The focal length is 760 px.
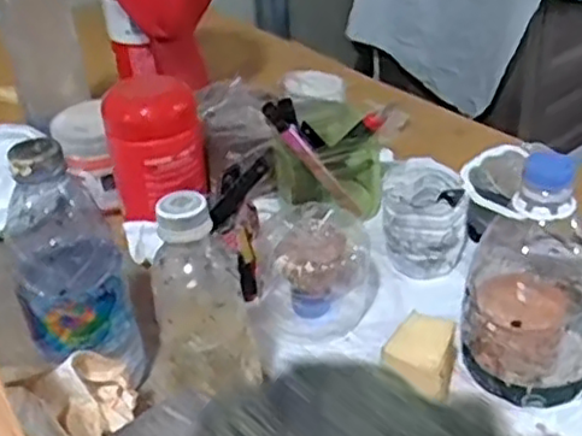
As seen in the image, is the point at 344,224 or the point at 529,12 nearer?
the point at 344,224

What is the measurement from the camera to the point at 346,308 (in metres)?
0.61

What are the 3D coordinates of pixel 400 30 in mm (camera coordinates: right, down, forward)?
(202, -345, 1391)

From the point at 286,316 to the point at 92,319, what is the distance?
186mm

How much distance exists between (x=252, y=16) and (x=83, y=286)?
100.9 cm

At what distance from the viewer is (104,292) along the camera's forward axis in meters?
0.49

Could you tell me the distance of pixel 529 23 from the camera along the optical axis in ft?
3.95

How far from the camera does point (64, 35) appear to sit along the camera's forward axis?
0.75m

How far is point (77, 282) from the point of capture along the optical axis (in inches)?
18.87

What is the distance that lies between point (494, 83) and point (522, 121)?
13.6cm

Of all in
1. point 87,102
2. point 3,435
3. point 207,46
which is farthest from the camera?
point 207,46

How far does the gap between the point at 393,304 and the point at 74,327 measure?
0.860 feet

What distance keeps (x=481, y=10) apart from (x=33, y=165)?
98.2 cm

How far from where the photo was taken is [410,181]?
0.65 metres

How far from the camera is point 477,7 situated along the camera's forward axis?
1.25 m

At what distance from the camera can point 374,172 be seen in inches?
28.05

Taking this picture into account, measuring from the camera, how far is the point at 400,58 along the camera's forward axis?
4.673 ft

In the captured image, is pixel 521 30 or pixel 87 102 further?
pixel 521 30

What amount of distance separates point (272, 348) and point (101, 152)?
0.26 metres

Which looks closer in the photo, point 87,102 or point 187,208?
point 187,208

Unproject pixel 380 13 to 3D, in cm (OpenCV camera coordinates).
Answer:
(16.6, -38.0, 140.7)

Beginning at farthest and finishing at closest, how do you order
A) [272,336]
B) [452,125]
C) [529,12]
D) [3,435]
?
[529,12], [452,125], [272,336], [3,435]

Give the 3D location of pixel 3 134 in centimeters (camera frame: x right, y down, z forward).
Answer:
(-28.2, -8.2, 75.9)
